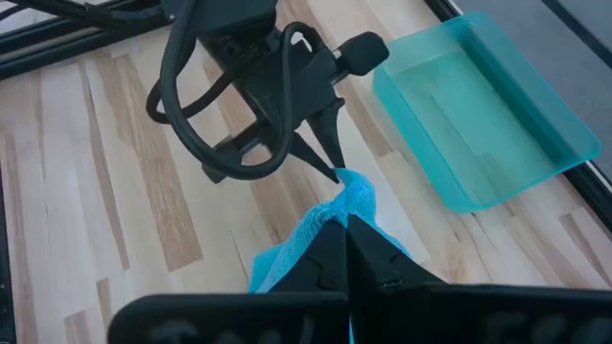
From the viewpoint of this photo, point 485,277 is 381 millimetres away.
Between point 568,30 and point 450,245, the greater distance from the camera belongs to point 568,30.
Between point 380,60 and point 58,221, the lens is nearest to point 380,60.
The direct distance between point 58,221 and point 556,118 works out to 680 millimetres.
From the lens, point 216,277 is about 384 millimetres away.
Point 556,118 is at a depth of 411 millimetres.
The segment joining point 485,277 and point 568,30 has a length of 1934 millimetres.
